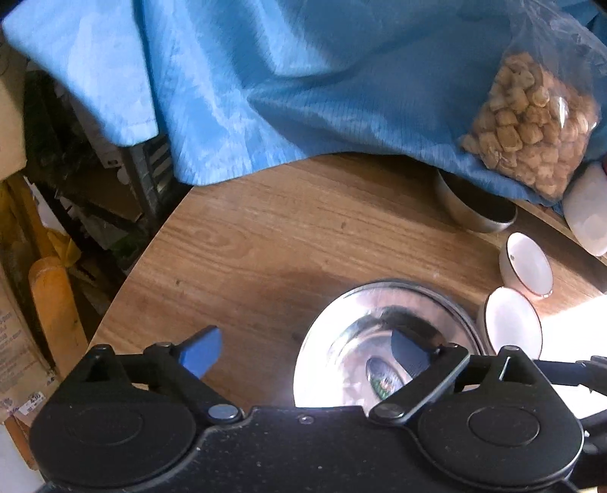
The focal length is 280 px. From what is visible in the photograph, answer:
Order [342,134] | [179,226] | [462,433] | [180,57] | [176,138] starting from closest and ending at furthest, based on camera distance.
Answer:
1. [462,433]
2. [180,57]
3. [176,138]
4. [179,226]
5. [342,134]

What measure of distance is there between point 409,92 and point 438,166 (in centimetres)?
10.2

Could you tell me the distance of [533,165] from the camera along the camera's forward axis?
0.779ft

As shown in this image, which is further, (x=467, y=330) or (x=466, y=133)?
(x=466, y=133)

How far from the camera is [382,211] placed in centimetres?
31.1

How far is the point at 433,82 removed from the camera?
10.65 inches

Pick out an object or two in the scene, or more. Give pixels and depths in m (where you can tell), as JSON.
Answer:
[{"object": "white container", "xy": [586, 216]}, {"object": "blue cloth", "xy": [304, 95], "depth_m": 0.291}, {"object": "shiny steel plate", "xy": [342, 334], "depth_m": 0.197}, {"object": "wooden table", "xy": [266, 247], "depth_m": 0.267}]

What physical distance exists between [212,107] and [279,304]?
200 millimetres

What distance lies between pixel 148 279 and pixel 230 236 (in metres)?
0.090

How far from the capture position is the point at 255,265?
255 mm

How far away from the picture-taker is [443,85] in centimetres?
27.0

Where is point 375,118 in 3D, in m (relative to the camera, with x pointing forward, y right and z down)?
(0.289, 0.078, -0.162)

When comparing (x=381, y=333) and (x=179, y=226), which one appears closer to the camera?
(x=381, y=333)

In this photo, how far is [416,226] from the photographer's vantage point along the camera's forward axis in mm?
309

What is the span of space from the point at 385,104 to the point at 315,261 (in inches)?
8.24

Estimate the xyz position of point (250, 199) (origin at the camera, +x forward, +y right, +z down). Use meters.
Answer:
(0.293, -0.061, -0.064)

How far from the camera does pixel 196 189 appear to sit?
0.291 meters

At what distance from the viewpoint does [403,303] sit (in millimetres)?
202
